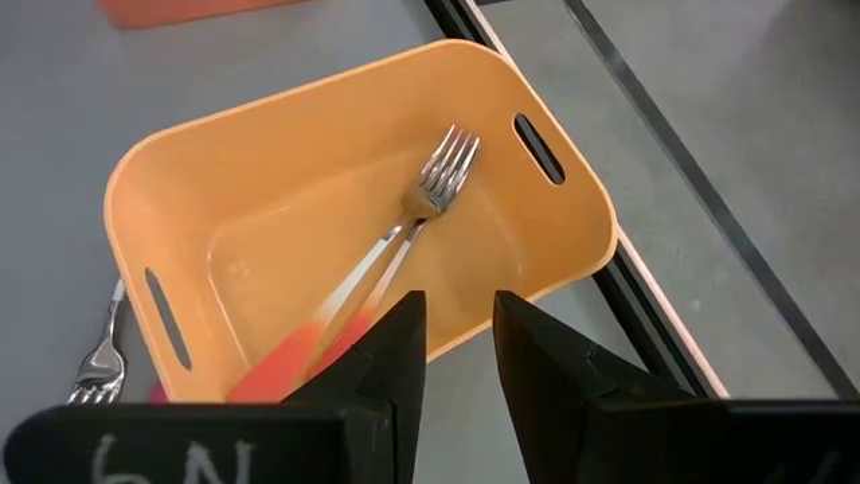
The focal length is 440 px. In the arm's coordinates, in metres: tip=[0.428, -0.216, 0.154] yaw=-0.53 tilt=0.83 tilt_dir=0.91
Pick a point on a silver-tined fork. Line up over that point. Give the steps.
Silver-tined fork: at (97, 389)
Going straight down, the gripper lands at: (411, 389)
Offset right in the image ≈ -0.156 m
Offset up in the image ≈ -0.005 m
Image right, in the arm's axes = (cos(yaw), sin(yaw)) = (cos(-0.53), sin(-0.53)) = (0.863, -0.506)
Image up, in the arm's axes = (-sin(yaw), cos(yaw)) = (0.506, 0.863)
Move = offset right * image right + offset up * image up = -0.156 * (0.863, -0.506) + (-0.005) * (0.506, 0.863) = (-0.137, 0.075) m
New position = tip + move = (0.428, -0.216) + (-0.137, 0.075) = (0.291, -0.141) m
Distance to move = sqrt((-0.137)^2 + 0.075^2) = 0.156 m
Lined up to begin with (within 0.02 m)? 0.156 >= 0.02, so no
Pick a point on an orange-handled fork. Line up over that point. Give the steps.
Orange-handled fork: at (288, 365)
Going straight down, the gripper lands at: (411, 389)
Offset right in the image ≈ -0.061 m
Offset up in the image ≈ 0.005 m
Image right, in the arm's axes = (cos(yaw), sin(yaw)) = (cos(-0.53), sin(-0.53)) = (0.863, -0.506)
Image up, in the arm's axes = (-sin(yaw), cos(yaw)) = (0.506, 0.863)
Move = offset right * image right + offset up * image up = -0.061 * (0.863, -0.506) + 0.005 * (0.506, 0.863) = (-0.050, 0.035) m
New position = tip + move = (0.428, -0.216) + (-0.050, 0.035) = (0.378, -0.181) m
Distance to move = sqrt((-0.050)^2 + 0.035^2) = 0.061 m
Lined up to begin with (within 0.02 m)? 0.061 >= 0.02, so no
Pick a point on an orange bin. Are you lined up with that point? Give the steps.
Orange bin: at (251, 199)
Going straight down, the gripper lands at: (411, 389)
Offset right in the image ≈ -0.096 m
Offset up in the image ≈ 0.099 m
Image right, in the arm's axes = (cos(yaw), sin(yaw)) = (cos(-0.53), sin(-0.53)) = (0.863, -0.506)
Image up, in the arm's axes = (-sin(yaw), cos(yaw)) = (0.506, 0.863)
Move = offset right * image right + offset up * image up = -0.096 * (0.863, -0.506) + 0.099 * (0.506, 0.863) = (-0.033, 0.134) m
New position = tip + move = (0.428, -0.216) + (-0.033, 0.134) = (0.395, -0.082) m
Distance to move = sqrt((-0.033)^2 + 0.134^2) = 0.138 m
Lined up (within 0.02 m)? 0.138 >= 0.02, so no
